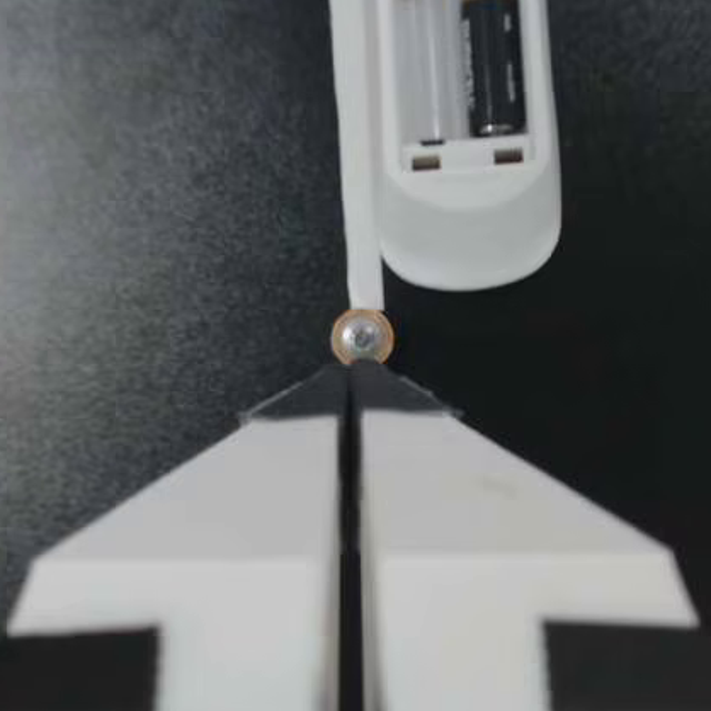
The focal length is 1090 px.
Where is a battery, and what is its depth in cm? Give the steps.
Location: (490, 33)
Endpoints: (465, 60), (521, 57)
Span in pixels = sqrt((521 - 465)^2 + (60 - 57)^2) = 56 px
Real span ≈ 1.3 cm
Depth = focal length * real span / span in pixels = 1090 * 1.3 / 56 = 25.3 cm
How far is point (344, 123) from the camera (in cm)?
28.4
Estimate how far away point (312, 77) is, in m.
0.285
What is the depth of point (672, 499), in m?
0.281
